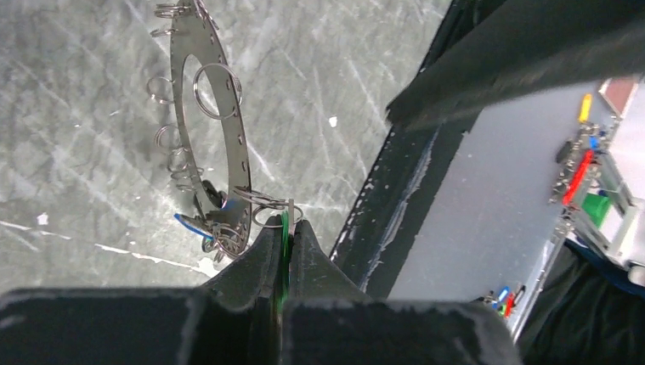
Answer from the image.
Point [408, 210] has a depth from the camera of 0.446 meters.
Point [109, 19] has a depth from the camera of 0.231 meters.
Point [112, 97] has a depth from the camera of 0.243 meters.
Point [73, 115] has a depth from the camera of 0.232 meters.
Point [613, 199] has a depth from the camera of 0.836 meters.
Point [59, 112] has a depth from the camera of 0.227 meters.
